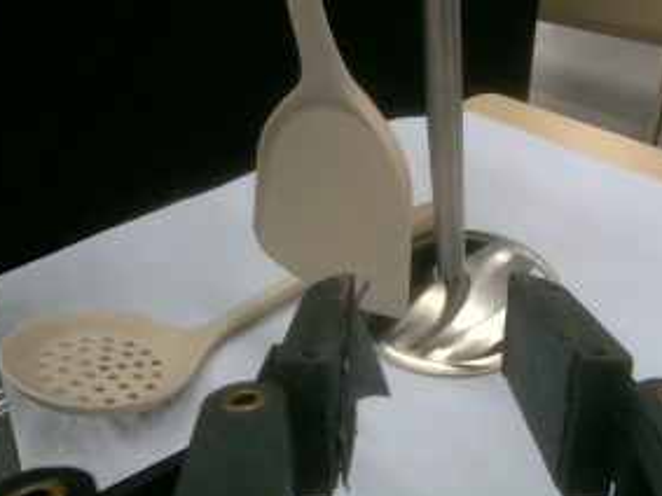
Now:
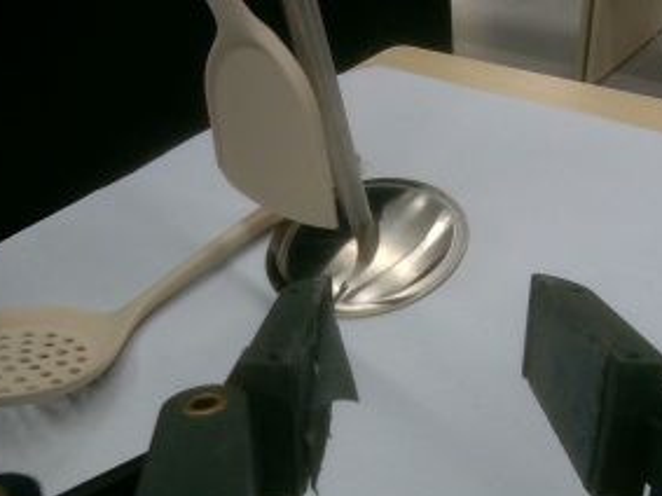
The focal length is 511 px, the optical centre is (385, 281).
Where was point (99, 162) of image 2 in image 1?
[175, 165]
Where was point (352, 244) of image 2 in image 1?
[432, 296]
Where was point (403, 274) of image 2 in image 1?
[483, 339]
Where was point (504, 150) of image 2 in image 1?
[598, 220]
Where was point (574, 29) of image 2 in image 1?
[651, 91]
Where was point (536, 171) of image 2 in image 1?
[632, 247]
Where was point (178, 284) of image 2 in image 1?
[257, 310]
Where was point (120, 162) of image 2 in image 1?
[194, 168]
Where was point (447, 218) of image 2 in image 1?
hidden
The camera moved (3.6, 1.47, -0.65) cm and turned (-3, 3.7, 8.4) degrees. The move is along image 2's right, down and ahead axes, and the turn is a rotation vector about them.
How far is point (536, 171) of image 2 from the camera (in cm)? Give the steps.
Match in image 1: (632, 247)
Lens distortion: small
With the camera's turn undone = (632, 247) rotated by (3, -3.7, -8.4) degrees = (585, 189)
Disparity in x = 585 − 536 = 49 px
Pixels from centre = 585 − 385 = 200 px
Depth = (focal length × move right − pixels from centre × move ahead) / disparity = (511 × 3.6 − 200 × (-0.65)) / 49 = (1839.6 − (-130)) / 49 = 1969.6 / 49 = 40.2 cm
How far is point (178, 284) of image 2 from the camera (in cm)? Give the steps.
Match in image 1: (257, 310)
Lens distortion: small
With the camera's turn undone = (257, 310) rotated by (3, -3.7, -8.4) degrees = (226, 305)
Disparity in x = 226 − 178 = 48 px
Pixels from centre = 226 − 385 = -159 px
Depth = (focal length × move right − pixels from centre × move ahead) / disparity = (511 × 3.6 − (-159) × (-0.65)) / 48 = (1839.6 − 103.35) / 48 = 1736.25 / 48 = 36.2 cm
